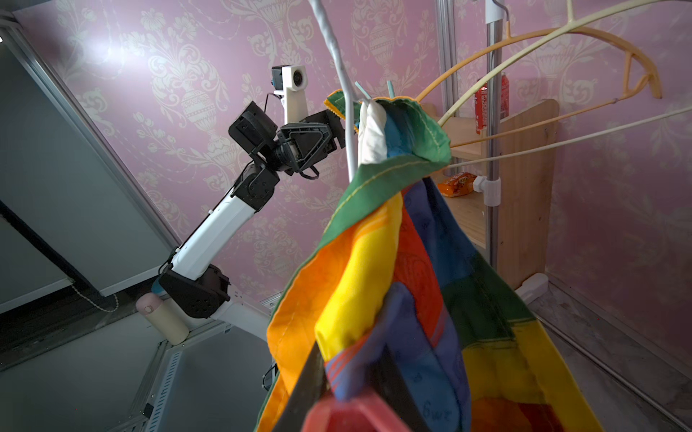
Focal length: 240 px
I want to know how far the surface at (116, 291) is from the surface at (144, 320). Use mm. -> 145 mm
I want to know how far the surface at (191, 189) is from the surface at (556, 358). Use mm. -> 859 mm
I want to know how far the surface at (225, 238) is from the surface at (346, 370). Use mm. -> 469 mm
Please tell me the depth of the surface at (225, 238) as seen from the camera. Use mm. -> 468 mm
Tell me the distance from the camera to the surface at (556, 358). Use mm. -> 134 mm
